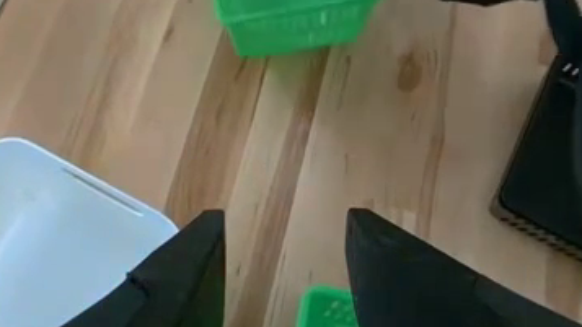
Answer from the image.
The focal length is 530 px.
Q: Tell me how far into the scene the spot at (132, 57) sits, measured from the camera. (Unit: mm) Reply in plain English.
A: From where the picture was taken, the spot at (132, 57) is about 405 millimetres away.
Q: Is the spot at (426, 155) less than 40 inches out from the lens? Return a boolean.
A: True
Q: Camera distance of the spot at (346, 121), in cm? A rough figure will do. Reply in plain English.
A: The distance between the lens and the spot at (346, 121) is 41 centimetres.
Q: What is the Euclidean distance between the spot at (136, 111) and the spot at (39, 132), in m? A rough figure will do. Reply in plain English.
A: Measured in 3D, the distance from the spot at (136, 111) to the spot at (39, 132) is 0.07 metres.
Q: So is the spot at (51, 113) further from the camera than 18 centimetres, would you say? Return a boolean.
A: True
